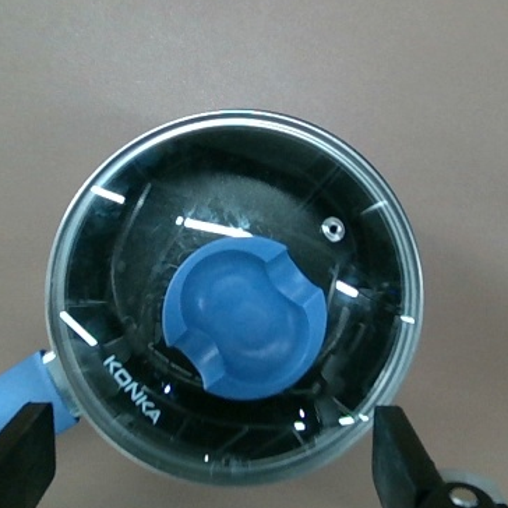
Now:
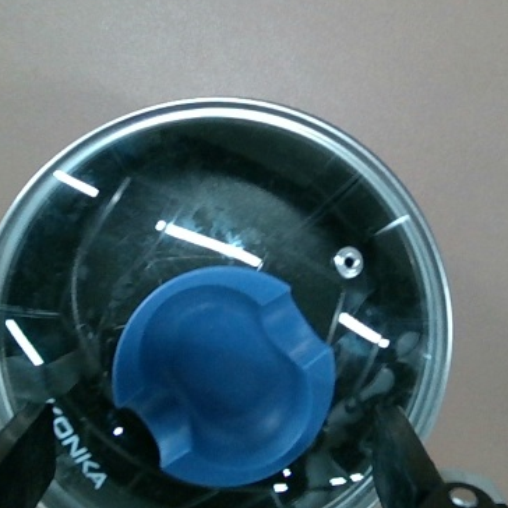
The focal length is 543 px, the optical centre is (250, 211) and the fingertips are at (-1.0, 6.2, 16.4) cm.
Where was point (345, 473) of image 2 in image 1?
[350, 412]
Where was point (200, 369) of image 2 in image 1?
[226, 314]
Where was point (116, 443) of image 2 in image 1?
[166, 398]
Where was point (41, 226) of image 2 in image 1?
[85, 233]
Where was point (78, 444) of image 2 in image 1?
[137, 389]
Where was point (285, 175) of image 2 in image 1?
[278, 167]
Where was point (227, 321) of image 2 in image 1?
[242, 276]
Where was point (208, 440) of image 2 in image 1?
[237, 367]
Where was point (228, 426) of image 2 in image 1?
[251, 356]
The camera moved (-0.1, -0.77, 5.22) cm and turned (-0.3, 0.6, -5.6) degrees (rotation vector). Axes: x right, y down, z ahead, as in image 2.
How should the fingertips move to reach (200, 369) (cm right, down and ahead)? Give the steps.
Same point in image 1: (226, 314)
Lens distortion: small
Corrected for the turn = (226, 314) rotated by (0.3, -0.6, 5.6) degrees = (211, 308)
Shift in y = 308 - 369 = -61 px
Pixels from centre = 308 - 211 = 97 px
Depth = (focal length * move down - pixels from centre * move ahead) / shift = (543 * (-0.77) - 97 * 5.22) / (-61) = (-418.11 - 506.34) / (-61) = -924.45 / (-61) = 15.2 cm
Right of the camera = (x - centre x) * depth / focal length = (200 - 250) * 15.2 / 543 = -1.4 cm
Down from the camera = (y - centre y) * depth / focal length = (369 - 211) * 15.2 / 543 = 4.4 cm
From the fingertips = (right, down, depth) - fingertips = (-1.4, 4.4, 15.2) - (-1.0, 6.2, 16.4) = (-0.4, -1.8, -1.2) cm
Between the fingers? no
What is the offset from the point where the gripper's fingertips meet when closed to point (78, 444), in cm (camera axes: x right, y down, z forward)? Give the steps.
Same point in image 1: (137, 389)
Lens distortion: small
Corrected for the turn = (137, 389) rotated by (0.3, -0.6, 5.6) degrees = (115, 374)
Shift in y = 374 - 444 = -70 px
Pixels from centre = 374 - 211 = 163 px
Depth = (focal length * move down - pixels from centre * move ahead) / shift = (543 * (-0.77) - 163 * 5.22) / (-70) = (-418.11 - 850.86) / (-70) = -1268.97 / (-70) = 18.1 cm
Right of the camera = (x - centre x) * depth / focal length = (78 - 250) * 18.1 / 543 = -5.7 cm
Down from the camera = (y - centre y) * depth / focal length = (444 - 211) * 18.1 / 543 = 7.8 cm
From the fingertips = (right, down, depth) - fingertips = (-5.7, 7.8, 18.1) - (-1.0, 6.2, 16.4) = (-4.7, 1.6, 1.7) cm
Between the fingers? no
